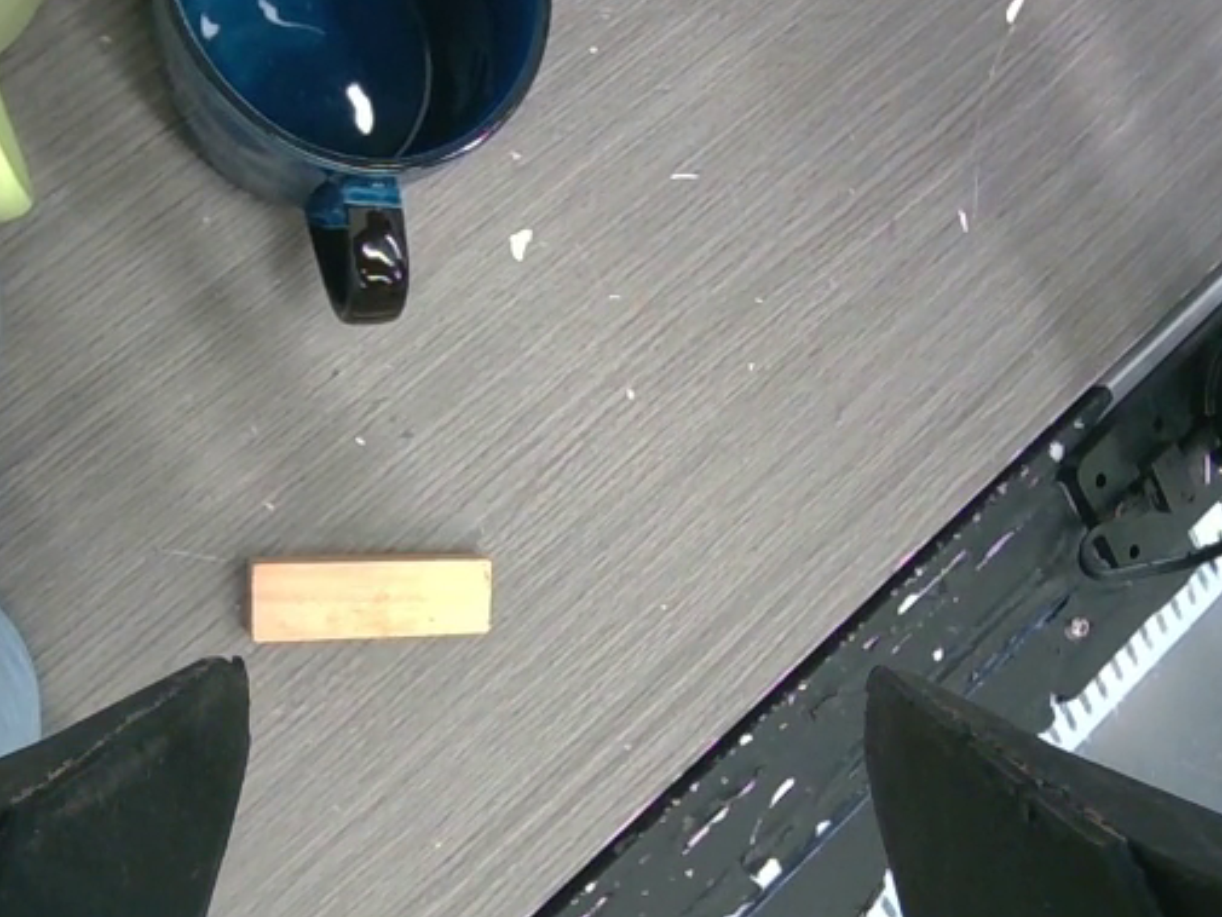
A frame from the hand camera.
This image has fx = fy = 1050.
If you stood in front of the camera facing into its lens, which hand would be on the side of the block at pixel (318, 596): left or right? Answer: right
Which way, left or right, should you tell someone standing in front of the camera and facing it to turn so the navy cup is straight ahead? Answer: right
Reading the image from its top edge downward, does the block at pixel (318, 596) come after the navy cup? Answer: yes
